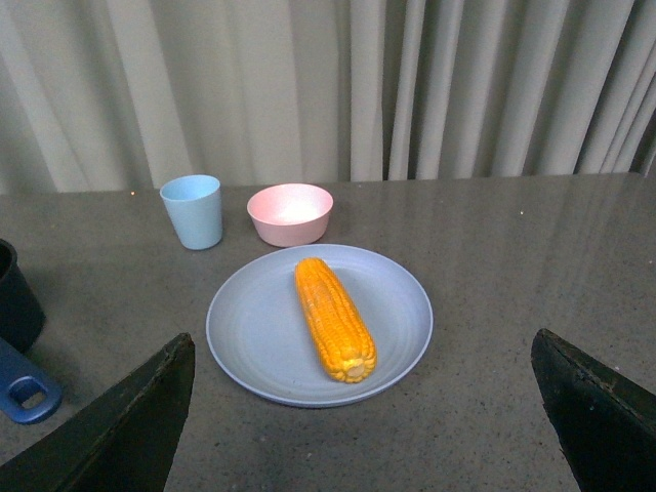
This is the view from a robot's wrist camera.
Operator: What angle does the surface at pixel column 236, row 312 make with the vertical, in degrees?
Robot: 61
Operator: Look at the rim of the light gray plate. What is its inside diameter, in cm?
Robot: 20.8
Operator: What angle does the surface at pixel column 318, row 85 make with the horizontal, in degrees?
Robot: 87
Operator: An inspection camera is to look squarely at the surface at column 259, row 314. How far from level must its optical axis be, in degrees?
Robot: 85
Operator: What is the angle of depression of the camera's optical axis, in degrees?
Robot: 33
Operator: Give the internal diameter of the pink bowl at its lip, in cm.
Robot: 11.1
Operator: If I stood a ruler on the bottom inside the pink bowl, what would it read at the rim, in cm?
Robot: 4.0
